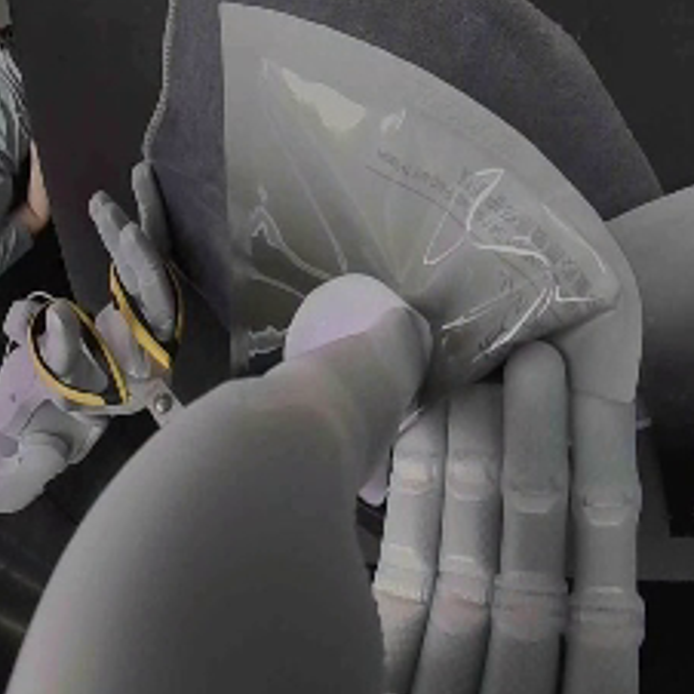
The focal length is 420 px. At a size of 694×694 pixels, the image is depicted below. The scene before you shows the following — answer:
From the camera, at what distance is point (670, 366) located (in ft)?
0.513

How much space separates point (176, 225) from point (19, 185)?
1.036 m

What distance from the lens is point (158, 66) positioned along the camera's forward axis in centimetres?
22.3

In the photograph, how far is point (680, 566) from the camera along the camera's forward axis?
0.215m

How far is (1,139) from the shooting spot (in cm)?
84.4

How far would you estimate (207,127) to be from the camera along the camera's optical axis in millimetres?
233

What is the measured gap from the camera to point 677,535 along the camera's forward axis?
192mm

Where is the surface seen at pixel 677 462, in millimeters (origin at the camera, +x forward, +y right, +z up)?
(175, 173, -36)

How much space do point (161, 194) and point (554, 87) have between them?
0.881ft

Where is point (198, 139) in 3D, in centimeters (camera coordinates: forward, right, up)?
(24.3, -8.8, 10.6)

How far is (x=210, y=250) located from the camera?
0.309 metres

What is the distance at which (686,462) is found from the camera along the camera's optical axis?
17.2cm

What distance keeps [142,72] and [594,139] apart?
0.801ft

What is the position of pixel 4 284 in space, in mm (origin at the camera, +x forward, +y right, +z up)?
(996, -993, 213)

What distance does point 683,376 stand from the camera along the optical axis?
0.505 feet
